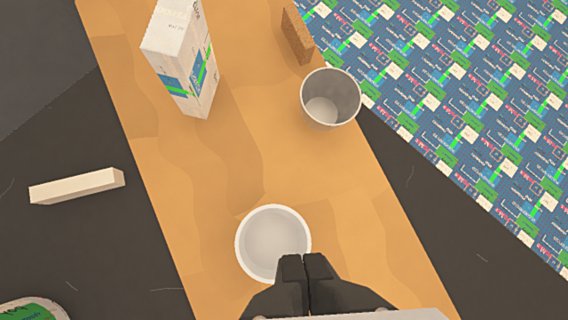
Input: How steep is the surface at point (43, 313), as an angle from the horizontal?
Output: 90°
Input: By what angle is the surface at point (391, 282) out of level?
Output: 0°
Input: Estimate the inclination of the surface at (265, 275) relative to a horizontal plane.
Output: 82°
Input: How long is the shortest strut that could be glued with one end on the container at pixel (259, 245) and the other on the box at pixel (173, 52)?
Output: 10 cm
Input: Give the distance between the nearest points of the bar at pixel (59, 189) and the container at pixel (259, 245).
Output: 12 cm
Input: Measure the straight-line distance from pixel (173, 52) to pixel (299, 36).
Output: 14 cm
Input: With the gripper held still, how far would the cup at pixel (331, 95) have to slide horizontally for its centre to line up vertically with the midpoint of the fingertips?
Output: 14 cm
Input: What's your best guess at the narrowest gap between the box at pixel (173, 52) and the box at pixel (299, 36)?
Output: 8 cm
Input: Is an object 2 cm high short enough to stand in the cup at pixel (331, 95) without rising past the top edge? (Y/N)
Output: Y
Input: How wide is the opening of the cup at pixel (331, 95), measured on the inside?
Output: 5 cm
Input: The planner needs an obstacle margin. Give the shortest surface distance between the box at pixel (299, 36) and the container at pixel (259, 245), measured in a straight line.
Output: 15 cm
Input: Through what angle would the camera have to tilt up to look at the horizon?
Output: 77°
